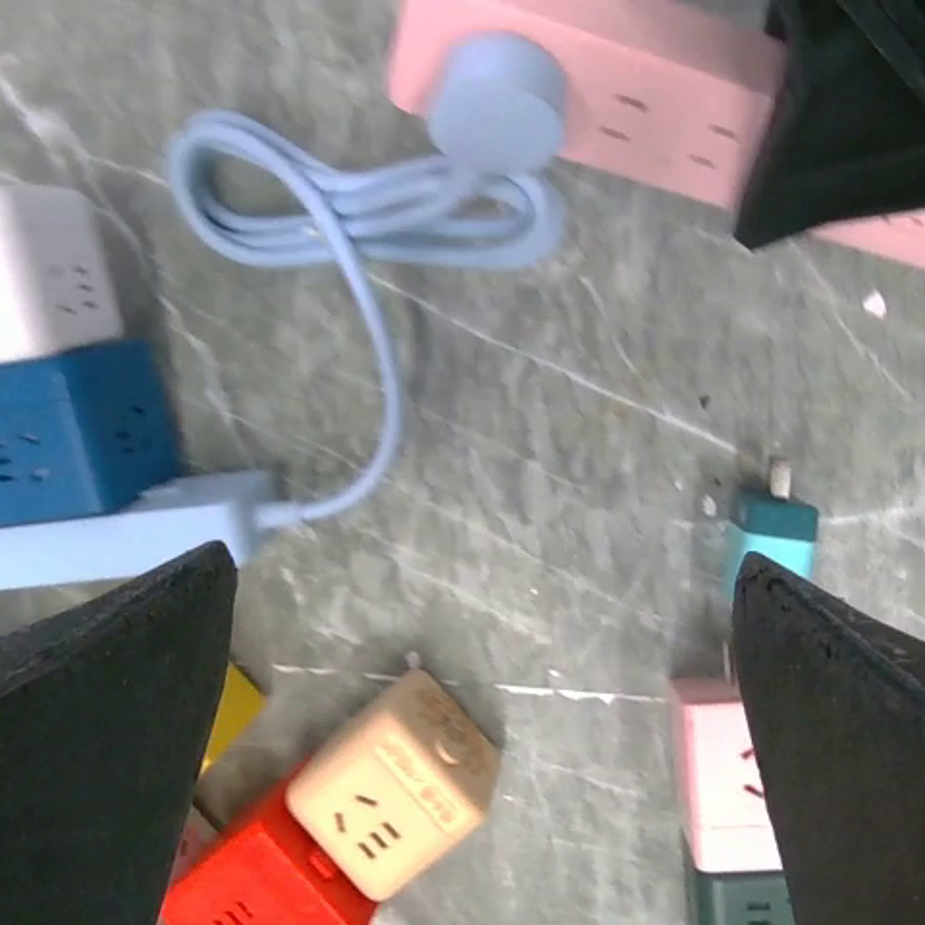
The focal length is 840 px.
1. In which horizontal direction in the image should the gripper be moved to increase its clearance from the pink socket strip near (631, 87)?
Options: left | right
left
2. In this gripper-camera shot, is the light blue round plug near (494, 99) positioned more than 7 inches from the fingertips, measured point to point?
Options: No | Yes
No
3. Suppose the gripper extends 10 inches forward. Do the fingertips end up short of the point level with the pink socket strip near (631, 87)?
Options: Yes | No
No
